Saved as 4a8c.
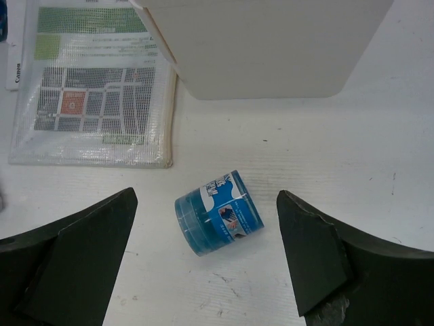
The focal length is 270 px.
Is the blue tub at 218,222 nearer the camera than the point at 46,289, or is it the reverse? the point at 46,289
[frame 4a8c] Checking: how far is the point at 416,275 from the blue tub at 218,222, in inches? 7.7 in
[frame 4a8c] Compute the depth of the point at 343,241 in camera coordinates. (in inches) 3.1 in
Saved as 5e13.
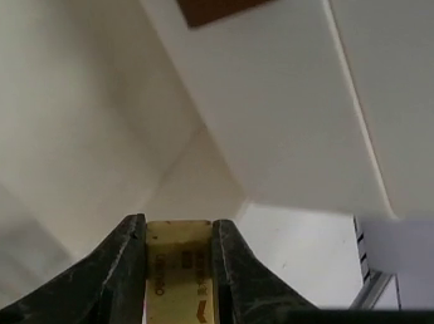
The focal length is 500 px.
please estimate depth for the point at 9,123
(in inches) 9.2 in
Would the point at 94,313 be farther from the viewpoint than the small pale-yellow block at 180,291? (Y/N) N
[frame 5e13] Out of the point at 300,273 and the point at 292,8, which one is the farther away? the point at 300,273
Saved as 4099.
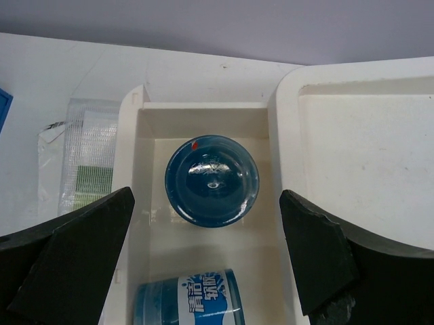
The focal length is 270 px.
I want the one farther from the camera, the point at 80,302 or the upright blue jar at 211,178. the upright blue jar at 211,178
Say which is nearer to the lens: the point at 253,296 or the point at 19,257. the point at 19,257
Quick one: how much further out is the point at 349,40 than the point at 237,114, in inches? 8.0 in
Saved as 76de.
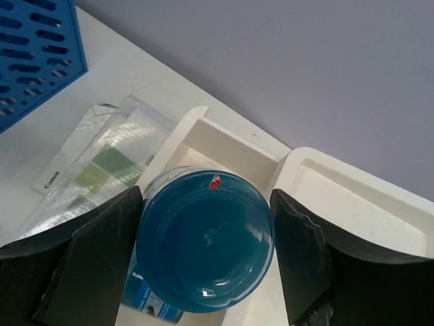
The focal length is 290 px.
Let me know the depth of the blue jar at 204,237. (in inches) 4.7 in
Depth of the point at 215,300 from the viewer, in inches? 4.7 in
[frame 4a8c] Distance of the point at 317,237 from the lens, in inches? 3.7 in
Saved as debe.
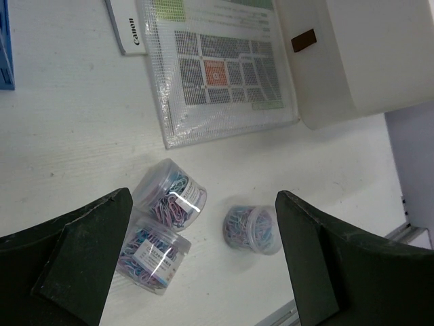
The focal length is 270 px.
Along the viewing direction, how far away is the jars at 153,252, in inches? 9.3 in
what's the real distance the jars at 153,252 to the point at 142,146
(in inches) 4.6 in
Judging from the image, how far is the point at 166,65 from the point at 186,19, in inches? 2.7 in
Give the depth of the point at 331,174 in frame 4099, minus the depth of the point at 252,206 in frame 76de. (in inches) 2.1 in
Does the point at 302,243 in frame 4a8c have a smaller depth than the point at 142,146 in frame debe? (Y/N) Y
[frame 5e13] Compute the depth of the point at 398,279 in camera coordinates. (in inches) 26.3 in
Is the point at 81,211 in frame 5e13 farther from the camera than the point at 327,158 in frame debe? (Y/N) N
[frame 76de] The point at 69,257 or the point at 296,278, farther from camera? the point at 296,278
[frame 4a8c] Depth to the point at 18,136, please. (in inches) 14.6 in
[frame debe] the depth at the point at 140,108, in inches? 11.9 in
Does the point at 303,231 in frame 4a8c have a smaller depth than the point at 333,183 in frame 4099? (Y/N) Y
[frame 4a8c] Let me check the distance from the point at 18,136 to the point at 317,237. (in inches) 16.7 in
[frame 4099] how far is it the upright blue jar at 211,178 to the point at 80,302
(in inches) 4.1 in
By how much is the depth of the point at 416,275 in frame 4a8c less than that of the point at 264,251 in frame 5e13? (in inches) 14.7 in
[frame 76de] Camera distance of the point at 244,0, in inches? 16.5 in
